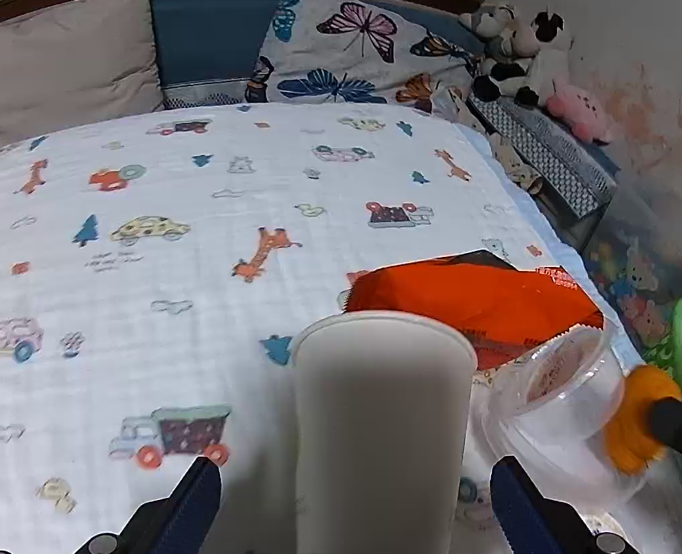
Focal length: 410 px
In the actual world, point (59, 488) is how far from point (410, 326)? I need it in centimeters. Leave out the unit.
16.3
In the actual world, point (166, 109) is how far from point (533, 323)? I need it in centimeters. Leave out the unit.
108.7
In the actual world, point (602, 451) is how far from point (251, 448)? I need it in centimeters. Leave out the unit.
16.0
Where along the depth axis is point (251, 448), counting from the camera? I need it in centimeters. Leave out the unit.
16.2
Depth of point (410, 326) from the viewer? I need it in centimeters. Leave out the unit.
14.2
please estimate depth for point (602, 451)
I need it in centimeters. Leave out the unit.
14.7
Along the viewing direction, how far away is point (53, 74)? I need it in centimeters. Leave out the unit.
66.5
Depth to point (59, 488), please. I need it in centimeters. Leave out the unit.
12.8
